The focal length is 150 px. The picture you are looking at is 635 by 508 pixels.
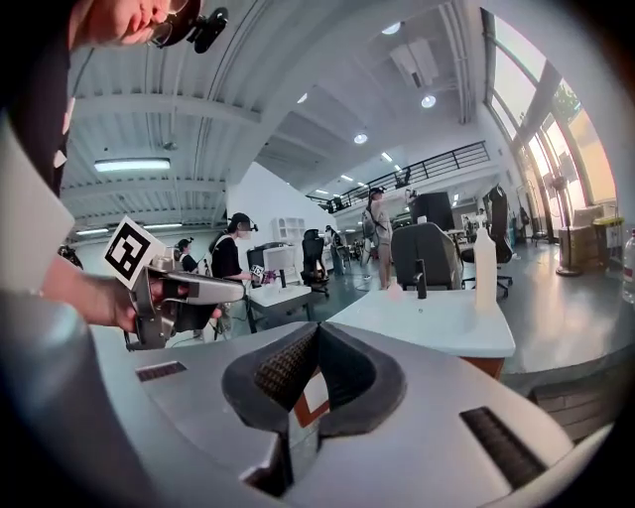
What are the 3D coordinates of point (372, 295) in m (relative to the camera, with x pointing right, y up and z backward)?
(0.303, -0.266, -0.792)

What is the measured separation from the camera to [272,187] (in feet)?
13.330

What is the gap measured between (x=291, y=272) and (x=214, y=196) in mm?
3249

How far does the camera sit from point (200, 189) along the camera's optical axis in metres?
2.554

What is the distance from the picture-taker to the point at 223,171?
2515 mm

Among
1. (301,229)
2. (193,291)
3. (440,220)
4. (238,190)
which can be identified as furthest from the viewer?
(301,229)

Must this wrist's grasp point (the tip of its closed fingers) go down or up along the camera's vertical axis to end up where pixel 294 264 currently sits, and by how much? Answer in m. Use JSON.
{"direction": "down", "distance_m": 0.182}

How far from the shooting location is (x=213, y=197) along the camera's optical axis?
3.458m

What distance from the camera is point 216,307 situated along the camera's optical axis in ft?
0.632

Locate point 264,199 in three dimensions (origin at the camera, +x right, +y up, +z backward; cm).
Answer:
(-143.4, 127.2, -376.6)

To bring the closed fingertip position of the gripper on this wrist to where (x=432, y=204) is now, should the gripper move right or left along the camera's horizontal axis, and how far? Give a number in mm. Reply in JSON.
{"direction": "right", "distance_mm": 1342}

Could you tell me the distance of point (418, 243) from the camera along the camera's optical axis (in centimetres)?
88.5

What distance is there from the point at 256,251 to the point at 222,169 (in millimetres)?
1780

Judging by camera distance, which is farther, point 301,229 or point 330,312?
point 301,229

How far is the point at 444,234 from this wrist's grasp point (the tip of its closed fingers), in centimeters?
104.6

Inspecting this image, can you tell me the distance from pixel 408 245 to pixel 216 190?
360.2 centimetres

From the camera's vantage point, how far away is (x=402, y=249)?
0.979 m

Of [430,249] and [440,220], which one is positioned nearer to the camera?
[430,249]

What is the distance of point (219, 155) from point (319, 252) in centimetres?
242.7

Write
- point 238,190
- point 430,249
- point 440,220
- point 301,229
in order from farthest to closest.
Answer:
point 301,229 → point 238,190 → point 440,220 → point 430,249

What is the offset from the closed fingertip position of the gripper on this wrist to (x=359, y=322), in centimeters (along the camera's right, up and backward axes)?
(16.4, -23.4, -42.0)

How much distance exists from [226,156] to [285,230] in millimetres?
2386

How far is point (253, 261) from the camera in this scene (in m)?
2.606

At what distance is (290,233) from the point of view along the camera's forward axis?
4.253m

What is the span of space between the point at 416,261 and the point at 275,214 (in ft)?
12.673

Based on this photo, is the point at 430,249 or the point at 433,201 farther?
the point at 433,201

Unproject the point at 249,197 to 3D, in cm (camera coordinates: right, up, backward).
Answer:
(-169.5, 122.7, -341.1)
